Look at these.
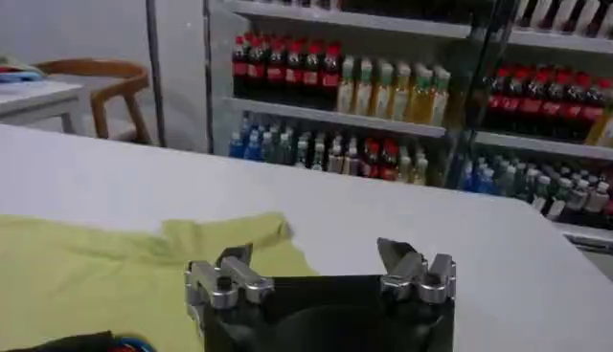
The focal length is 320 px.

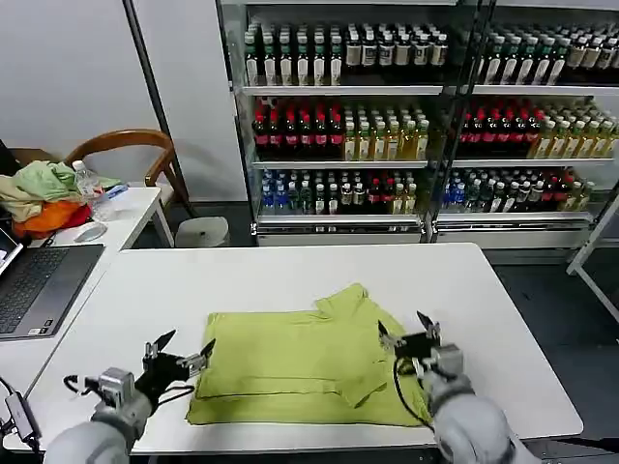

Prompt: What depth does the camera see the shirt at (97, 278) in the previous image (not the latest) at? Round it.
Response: 31 centimeters

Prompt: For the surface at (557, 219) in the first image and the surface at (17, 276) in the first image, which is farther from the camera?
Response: the surface at (557, 219) in the first image

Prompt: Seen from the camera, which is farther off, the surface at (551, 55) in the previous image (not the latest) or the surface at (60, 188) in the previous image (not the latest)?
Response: the surface at (551, 55) in the previous image (not the latest)

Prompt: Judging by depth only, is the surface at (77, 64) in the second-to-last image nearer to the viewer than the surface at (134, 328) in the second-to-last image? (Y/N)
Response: N

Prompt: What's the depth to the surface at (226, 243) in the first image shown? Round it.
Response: 38 centimeters

